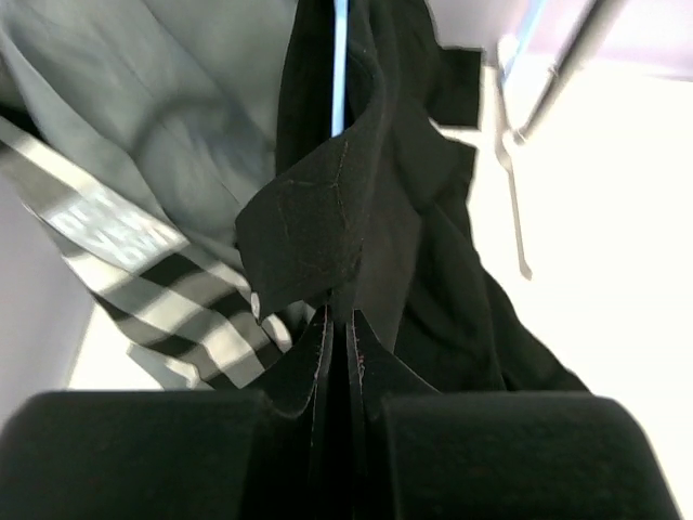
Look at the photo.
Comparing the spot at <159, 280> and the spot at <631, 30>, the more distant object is the spot at <631, 30>.
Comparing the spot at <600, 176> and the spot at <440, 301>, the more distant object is the spot at <600, 176>.
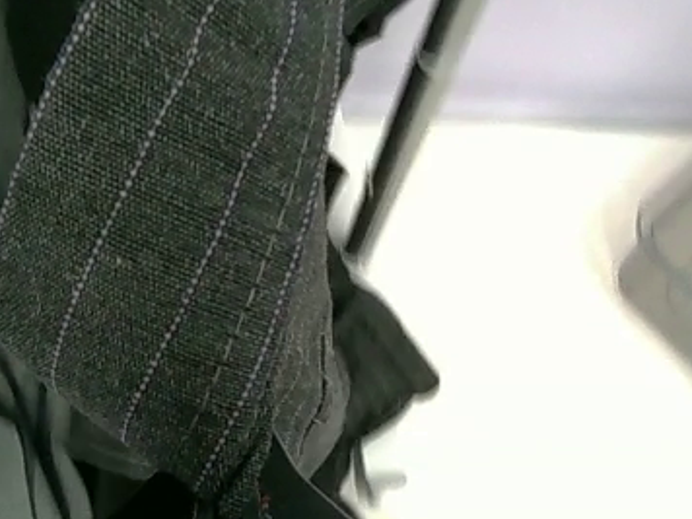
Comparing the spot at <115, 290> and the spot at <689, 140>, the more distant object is the spot at <689, 140>.
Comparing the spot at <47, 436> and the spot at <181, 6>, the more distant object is the spot at <47, 436>.
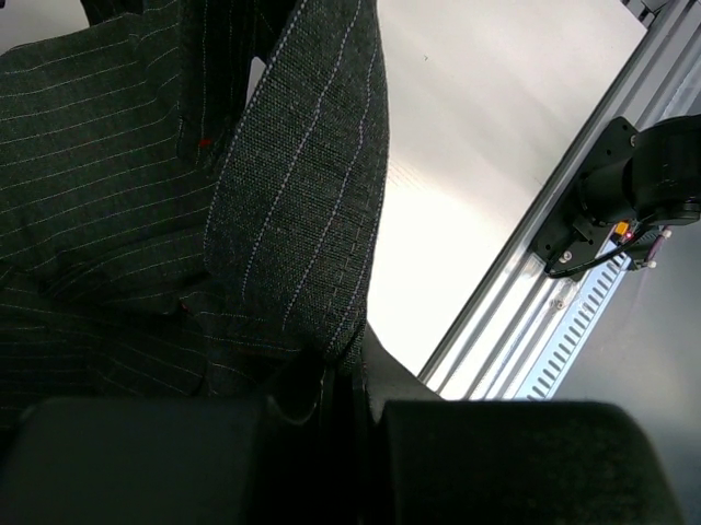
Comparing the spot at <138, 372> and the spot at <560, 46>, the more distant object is the spot at <560, 46>.
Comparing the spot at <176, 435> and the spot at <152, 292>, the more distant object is the spot at <152, 292>.
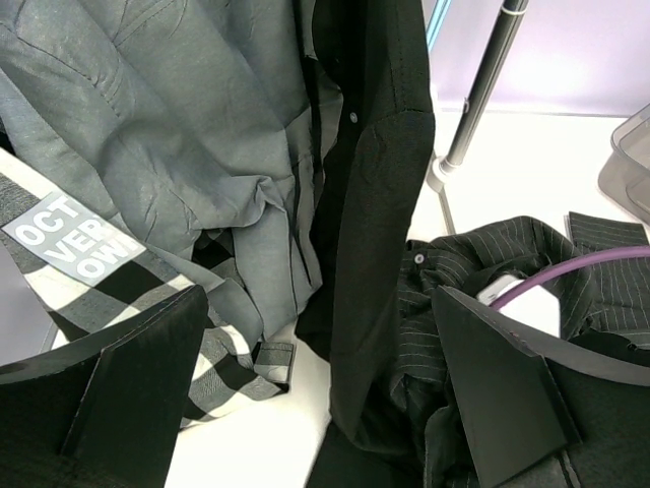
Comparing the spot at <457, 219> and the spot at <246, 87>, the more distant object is the spot at <457, 219>.
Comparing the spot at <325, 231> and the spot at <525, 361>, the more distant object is the spot at <325, 231>.
